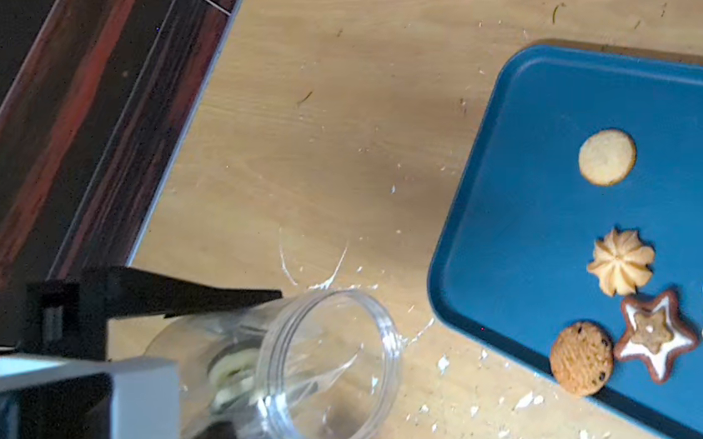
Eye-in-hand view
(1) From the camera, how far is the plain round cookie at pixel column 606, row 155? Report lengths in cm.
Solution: ~36.9 centimetres
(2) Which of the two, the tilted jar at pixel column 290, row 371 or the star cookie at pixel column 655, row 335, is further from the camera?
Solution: The star cookie
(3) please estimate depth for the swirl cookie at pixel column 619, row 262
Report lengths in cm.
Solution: ~34.5 centimetres
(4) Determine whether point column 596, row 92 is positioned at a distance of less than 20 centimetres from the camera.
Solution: No
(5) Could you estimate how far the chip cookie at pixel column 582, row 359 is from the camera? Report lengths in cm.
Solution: ~34.7 centimetres
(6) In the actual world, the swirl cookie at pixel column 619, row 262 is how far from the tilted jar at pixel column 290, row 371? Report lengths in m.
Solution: ~0.222 metres
